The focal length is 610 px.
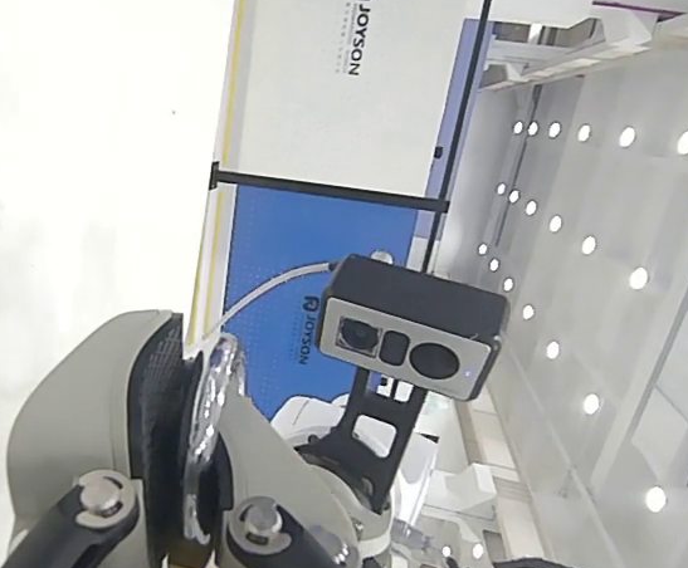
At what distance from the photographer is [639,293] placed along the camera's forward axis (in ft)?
31.894

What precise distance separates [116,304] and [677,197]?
1017.9cm

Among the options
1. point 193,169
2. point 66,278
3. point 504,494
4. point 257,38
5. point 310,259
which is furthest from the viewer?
point 504,494

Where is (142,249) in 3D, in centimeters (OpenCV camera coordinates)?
(-16.2, -3.1, 48.2)

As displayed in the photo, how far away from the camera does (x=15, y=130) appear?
26.4 centimetres

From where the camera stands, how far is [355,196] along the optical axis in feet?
9.490

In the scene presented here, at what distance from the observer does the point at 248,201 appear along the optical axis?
293.1 cm

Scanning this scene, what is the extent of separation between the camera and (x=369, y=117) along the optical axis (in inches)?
109.87

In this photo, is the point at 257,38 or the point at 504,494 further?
the point at 504,494

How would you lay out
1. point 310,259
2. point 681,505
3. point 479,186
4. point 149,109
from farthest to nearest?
point 479,186 → point 681,505 → point 310,259 → point 149,109

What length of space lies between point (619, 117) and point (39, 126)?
11.667 metres

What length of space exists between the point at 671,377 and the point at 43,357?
9.701 m

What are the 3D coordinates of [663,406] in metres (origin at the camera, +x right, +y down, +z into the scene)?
(4.188, 1.659, 8.859)

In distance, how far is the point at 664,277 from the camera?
9373mm

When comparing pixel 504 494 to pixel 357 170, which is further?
pixel 504 494

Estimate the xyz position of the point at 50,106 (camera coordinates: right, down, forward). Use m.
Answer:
(-0.146, -0.092, 0.293)

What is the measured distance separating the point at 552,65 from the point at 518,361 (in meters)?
4.890

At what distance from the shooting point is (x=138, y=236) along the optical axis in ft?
1.543

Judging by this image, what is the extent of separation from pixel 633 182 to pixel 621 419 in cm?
352.3

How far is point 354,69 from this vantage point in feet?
8.976

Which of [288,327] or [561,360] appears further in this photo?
[561,360]

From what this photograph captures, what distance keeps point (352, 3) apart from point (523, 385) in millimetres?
9436

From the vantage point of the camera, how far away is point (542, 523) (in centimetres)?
986.0
